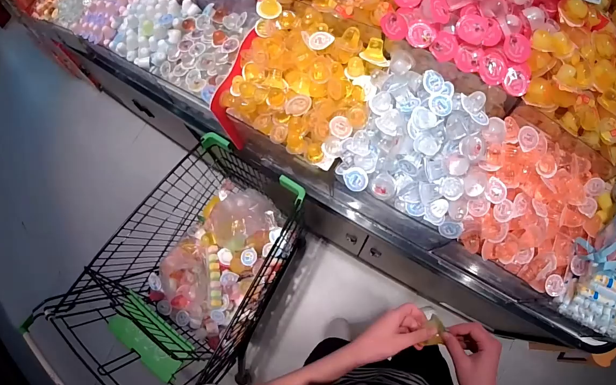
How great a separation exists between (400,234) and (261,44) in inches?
22.53

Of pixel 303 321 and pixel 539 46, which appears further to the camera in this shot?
pixel 303 321

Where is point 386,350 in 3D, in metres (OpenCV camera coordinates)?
(0.112, 0.232, 0.435)

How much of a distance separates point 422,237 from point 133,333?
2.826ft

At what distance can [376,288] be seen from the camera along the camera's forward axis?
4.687ft

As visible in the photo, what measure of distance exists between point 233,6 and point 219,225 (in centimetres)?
68.9

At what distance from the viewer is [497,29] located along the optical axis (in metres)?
0.500

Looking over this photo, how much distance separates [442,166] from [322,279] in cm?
99.2

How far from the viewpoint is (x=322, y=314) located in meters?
1.442

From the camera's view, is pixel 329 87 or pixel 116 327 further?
pixel 116 327

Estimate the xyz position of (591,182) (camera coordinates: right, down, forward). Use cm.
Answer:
(60.0, -1.5, 50.9)

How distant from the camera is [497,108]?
591 millimetres

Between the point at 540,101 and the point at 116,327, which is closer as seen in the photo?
the point at 540,101

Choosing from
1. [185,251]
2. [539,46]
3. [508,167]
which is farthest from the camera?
[185,251]

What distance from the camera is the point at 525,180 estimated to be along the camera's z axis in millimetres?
568

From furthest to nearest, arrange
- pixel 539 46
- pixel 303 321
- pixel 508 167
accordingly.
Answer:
pixel 303 321, pixel 508 167, pixel 539 46

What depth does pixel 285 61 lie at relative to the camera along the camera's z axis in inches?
26.92

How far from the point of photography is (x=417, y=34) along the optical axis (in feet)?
1.811

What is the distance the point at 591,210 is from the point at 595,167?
0.315ft

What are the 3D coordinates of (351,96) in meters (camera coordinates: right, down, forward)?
(0.087, -0.195, 0.649)

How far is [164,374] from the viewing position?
0.784m

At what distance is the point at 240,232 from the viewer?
0.966 metres

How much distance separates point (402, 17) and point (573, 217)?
21.51 inches
